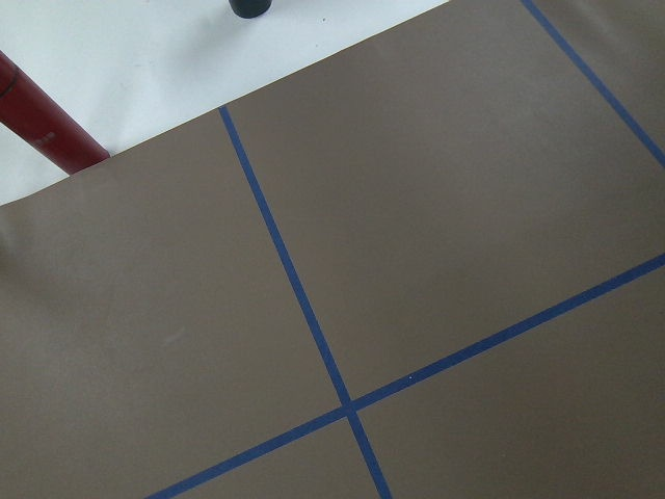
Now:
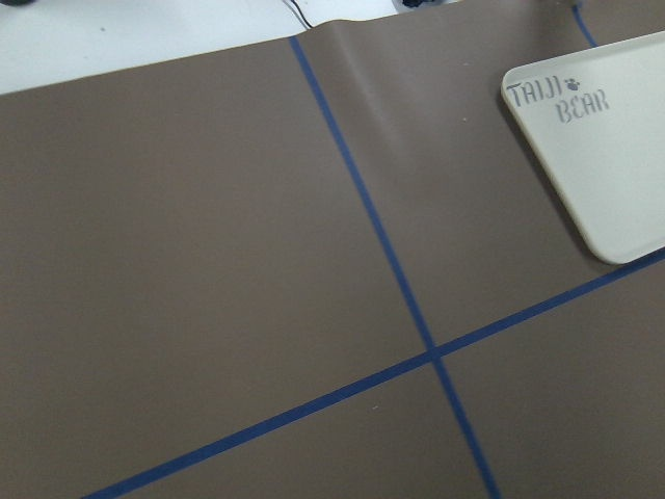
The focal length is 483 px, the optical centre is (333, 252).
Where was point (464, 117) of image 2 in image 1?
out of view
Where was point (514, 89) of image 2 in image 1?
out of view
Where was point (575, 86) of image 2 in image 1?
out of view
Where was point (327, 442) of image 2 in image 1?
out of view
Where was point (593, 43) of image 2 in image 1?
out of view
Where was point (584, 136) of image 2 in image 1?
out of view
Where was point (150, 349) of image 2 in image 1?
[537, 237]
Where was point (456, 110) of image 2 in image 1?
out of view
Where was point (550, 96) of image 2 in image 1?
out of view
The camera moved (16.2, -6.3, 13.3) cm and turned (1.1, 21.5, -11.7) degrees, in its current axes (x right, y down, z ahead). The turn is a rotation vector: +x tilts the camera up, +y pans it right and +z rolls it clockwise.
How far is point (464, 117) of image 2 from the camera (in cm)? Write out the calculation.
Same point in image 1: out of view, so can't triangulate
Depth by eye: about 58.6 cm
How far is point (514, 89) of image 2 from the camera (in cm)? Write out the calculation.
Same point in image 1: out of view, so can't triangulate
Depth by eye: about 62.6 cm
